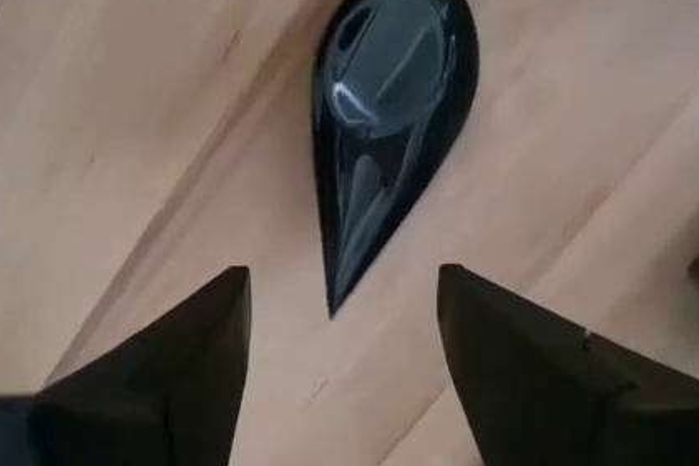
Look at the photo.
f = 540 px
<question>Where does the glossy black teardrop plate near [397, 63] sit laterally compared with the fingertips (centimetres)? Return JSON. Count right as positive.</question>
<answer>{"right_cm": 1.6}</answer>
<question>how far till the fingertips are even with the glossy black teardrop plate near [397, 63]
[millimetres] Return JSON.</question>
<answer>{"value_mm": 50}</answer>
